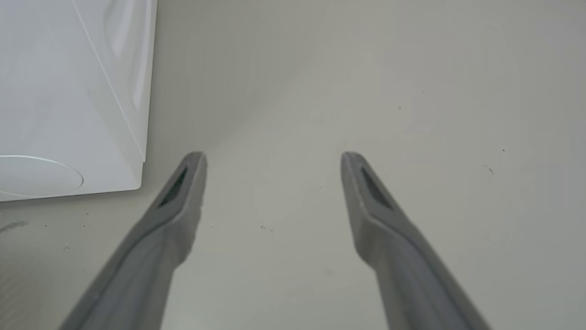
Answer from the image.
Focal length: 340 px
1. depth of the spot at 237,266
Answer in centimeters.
44.9 centimeters, roughly.
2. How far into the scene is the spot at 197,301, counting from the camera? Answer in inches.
16.6 inches.
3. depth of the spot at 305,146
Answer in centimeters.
I'd estimate 55.4 centimeters.
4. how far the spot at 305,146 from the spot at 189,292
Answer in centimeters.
Somewhere around 27.4 centimeters.
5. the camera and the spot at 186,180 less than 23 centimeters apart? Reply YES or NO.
YES
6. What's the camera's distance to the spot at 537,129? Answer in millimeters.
About 621 millimeters from the camera.
